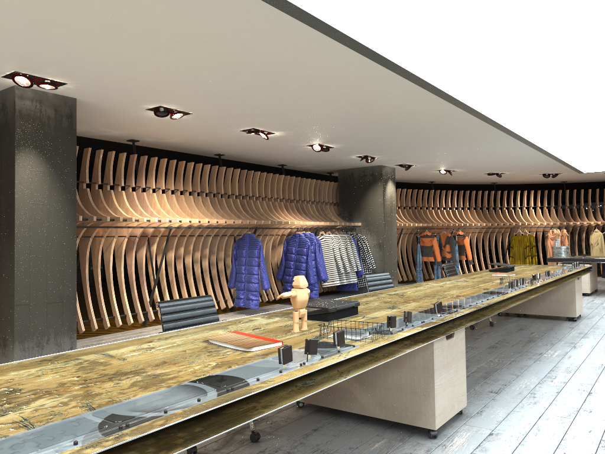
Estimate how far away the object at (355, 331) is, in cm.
266.0
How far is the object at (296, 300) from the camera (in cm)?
283.2
